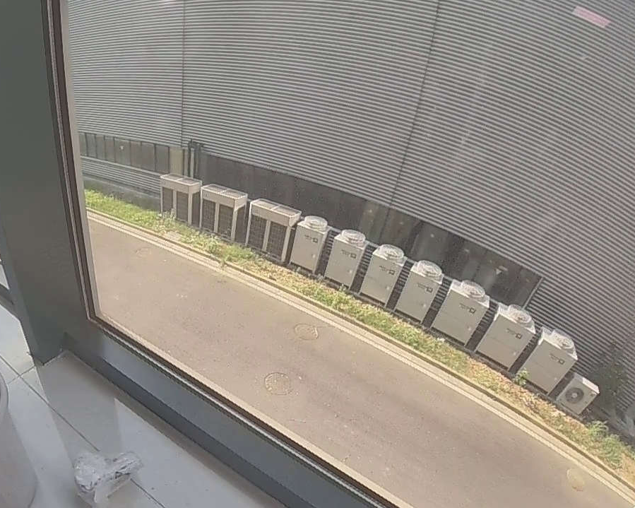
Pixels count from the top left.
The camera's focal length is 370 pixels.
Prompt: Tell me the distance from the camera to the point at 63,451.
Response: 18.9 inches

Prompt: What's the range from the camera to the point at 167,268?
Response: 23.7 inches

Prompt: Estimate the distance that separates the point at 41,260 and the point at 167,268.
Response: 10.6 inches

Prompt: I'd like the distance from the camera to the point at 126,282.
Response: 26.0 inches

